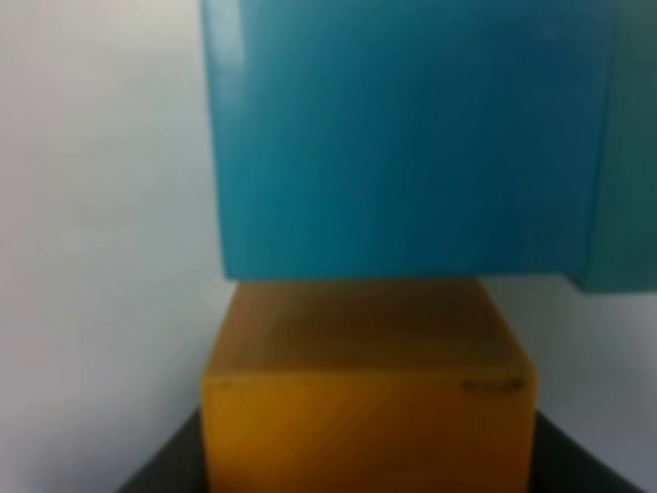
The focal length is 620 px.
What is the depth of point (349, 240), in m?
0.072
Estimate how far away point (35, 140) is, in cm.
10.0
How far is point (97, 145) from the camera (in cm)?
10.0
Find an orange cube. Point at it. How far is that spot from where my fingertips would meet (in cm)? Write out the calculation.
Where the fingertips would meet: at (350, 409), depth ≈ 12.0 cm
Orange cube: at (384, 385), depth ≈ 8.1 cm
Ahead = object depth - fingertip depth = 8.1 - 12.0 = -3.9 cm
Right of the fingertips ≈ 0.3 cm
Down from the fingertips ≈ -1.3 cm
Total distance = √(ahead² + right² + down²) = √((-3.9)² + 0.3² + (-1.3)²) = 4.1 cm
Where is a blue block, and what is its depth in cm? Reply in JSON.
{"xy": [400, 138], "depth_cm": 6.9}
